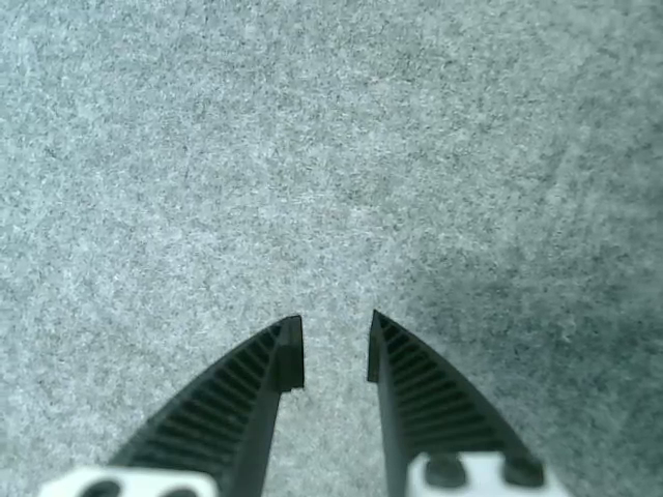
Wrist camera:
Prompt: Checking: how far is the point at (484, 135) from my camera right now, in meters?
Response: That's 0.176 m.

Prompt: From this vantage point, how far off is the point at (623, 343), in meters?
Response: The depth is 0.157 m.

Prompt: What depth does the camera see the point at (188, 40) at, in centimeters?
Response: Roughly 21.5 cm from the viewpoint.

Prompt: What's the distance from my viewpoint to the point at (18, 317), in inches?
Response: Depth: 8.8 in.

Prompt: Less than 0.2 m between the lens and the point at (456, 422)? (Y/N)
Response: Y

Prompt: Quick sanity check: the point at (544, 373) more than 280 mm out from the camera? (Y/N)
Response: N

